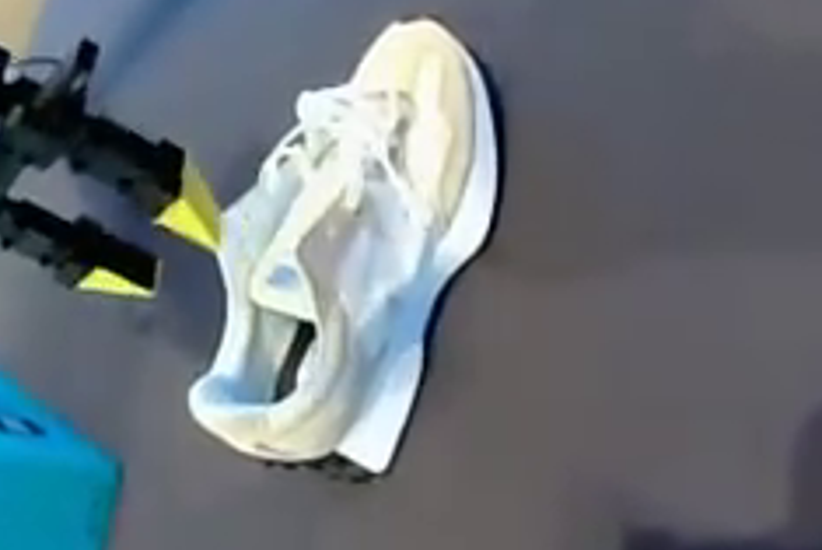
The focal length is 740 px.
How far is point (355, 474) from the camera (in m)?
0.471
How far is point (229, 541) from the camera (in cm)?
54.4
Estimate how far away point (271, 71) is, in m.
0.601
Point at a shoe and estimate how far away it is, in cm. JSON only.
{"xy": [355, 239], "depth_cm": 38.3}
